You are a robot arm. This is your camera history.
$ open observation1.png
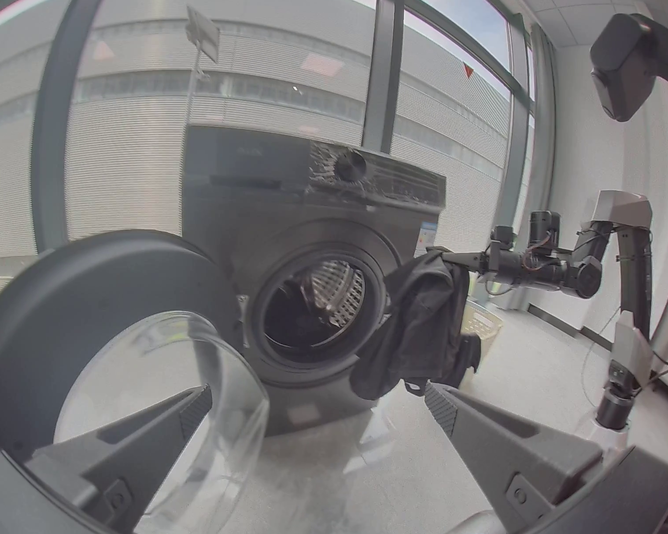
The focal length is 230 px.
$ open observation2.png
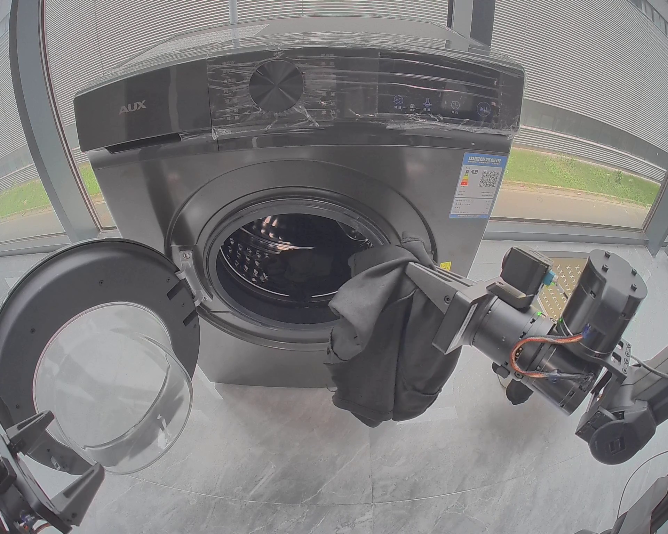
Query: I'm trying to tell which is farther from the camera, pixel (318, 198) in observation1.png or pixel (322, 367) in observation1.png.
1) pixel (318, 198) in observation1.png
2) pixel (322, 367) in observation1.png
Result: 2) pixel (322, 367) in observation1.png
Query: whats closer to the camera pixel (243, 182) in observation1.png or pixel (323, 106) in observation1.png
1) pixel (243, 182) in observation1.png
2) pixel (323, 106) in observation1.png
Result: 1) pixel (243, 182) in observation1.png
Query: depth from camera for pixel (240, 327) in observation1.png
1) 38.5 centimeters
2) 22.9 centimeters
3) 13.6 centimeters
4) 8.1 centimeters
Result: 1) 38.5 centimeters
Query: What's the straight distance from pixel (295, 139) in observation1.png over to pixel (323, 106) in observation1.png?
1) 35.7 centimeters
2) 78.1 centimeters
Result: 2) 78.1 centimeters
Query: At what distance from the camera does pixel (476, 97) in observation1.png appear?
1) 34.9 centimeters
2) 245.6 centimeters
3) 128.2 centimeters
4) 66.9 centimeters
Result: 3) 128.2 centimeters
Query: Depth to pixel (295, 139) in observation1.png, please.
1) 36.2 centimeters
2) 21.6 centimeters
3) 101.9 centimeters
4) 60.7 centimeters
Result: 1) 36.2 centimeters
